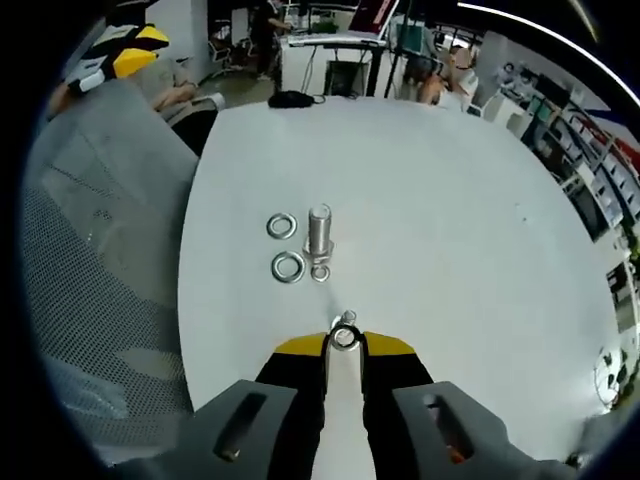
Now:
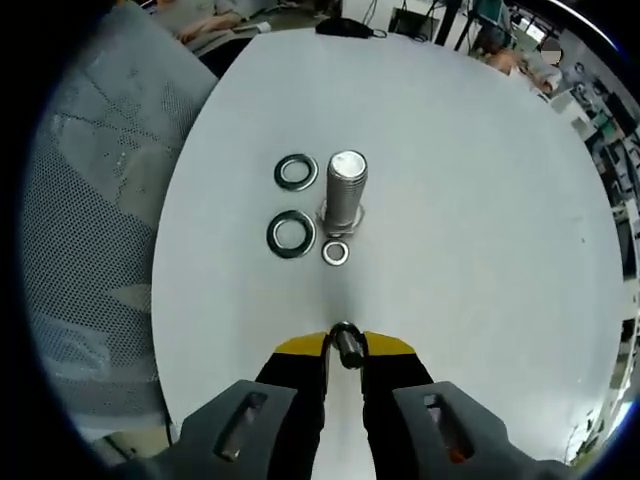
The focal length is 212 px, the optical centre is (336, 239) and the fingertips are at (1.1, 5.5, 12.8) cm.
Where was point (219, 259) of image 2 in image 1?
[236, 293]
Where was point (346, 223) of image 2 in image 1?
[324, 251]
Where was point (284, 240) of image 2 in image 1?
[284, 271]
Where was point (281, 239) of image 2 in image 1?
[281, 271]
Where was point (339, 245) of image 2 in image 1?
[322, 267]
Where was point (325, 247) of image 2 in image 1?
[313, 270]
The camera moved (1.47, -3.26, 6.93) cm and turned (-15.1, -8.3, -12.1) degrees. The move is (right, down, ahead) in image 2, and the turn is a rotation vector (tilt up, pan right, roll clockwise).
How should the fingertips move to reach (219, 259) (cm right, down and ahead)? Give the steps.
Match in image 1: (236, 293)
Lens distortion: significant, but it mostly cancels in the depth
Corrected for the turn = (236, 293) rotated by (15.1, 8.3, 12.1) degrees = (270, 218)
Parallax in x = 270 - 219 = 51 px
Pixels from centre = 270 - 336 = -66 px
Depth = (focal length * move right - pixels from centre * move ahead) / parallax = (212 * 1.47 - (-66) * 6.93) / 51 = (311.64 - (-457.38)) / 51 = 769.02 / 51 = 15.1 cm
Right of the camera ~ -9.4 cm
Down from the camera ~ 1.6 cm
Offset = (right, down, depth) - fingertips = (-9.4, 1.6, 15.1) - (1.1, 5.5, 12.8) = (-10.5, -3.9, 2.3) cm
If I closed now, would that point be between the fingertips? no
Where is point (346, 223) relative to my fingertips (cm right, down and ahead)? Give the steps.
Match in image 1: (324, 251)
Lens distortion: small
Corrected for the turn = (324, 251) rotated by (15.1, 8.3, 12.1) degrees = (359, 195)
Parallax in y = 195 - 223 = -28 px
Pixels from centre = 195 - 239 = -44 px
Depth = (focal length * move down - pixels from centre * move ahead) / parallax = (212 * (-3.26) - (-44) * 6.93) / (-28) = (-691.12 - (-304.92)) / (-28) = -386.2 / (-28) = 13.8 cm
Right of the camera = (x - centre x) * depth / focal length = (346 - 336) * 13.8 / 212 = 0.7 cm
Down from the camera = (y - centre y) * depth / focal length = (223 - 239) * 13.8 / 212 = -1.0 cm
Offset = (right, down, depth) - fingertips = (0.7, -1.0, 13.8) - (1.1, 5.5, 12.8) = (-0.4, -6.5, 1.0) cm
If I closed now, would that point be between the fingertips? no
